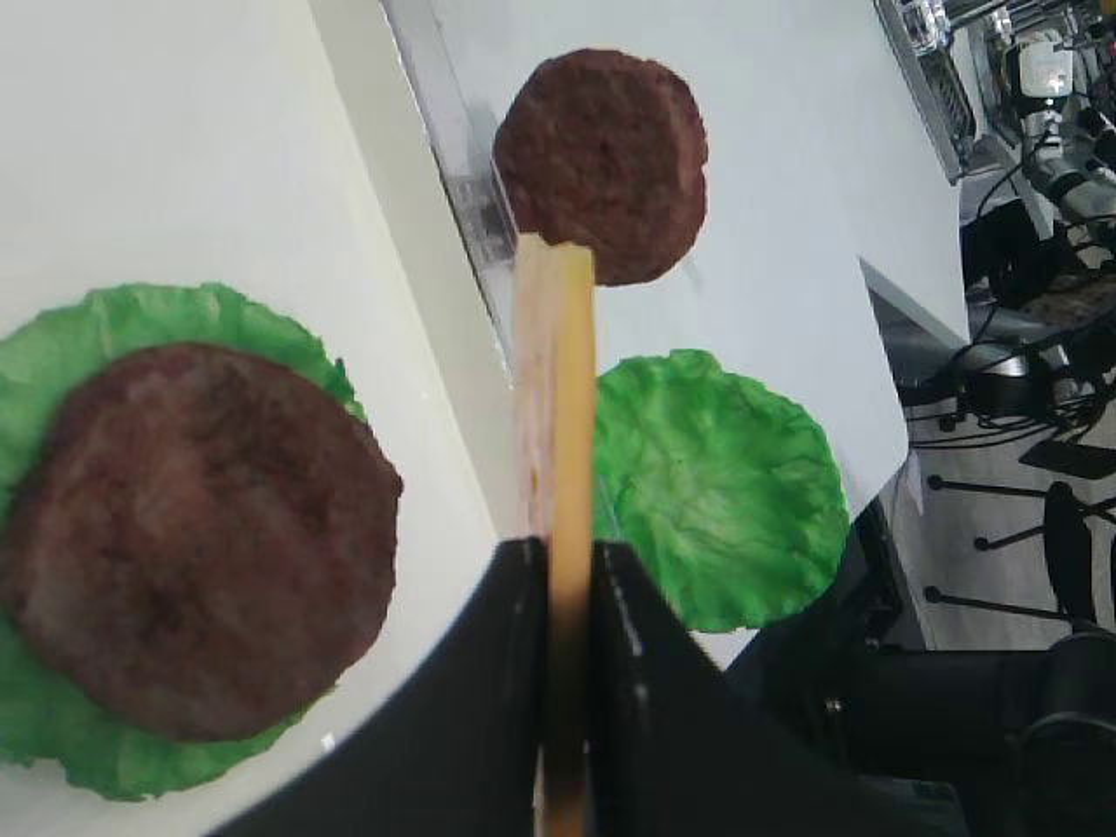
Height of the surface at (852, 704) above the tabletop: 18 mm
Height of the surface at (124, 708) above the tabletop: 41 mm
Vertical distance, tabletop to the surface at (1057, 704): 112 mm
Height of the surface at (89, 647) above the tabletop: 44 mm
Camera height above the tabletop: 226 mm
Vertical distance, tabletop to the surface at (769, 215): 0 mm
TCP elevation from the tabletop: 143 mm
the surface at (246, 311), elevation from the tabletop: 25 mm
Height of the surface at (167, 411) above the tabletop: 45 mm
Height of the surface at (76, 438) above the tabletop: 44 mm
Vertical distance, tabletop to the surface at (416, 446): 0 mm
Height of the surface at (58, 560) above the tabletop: 44 mm
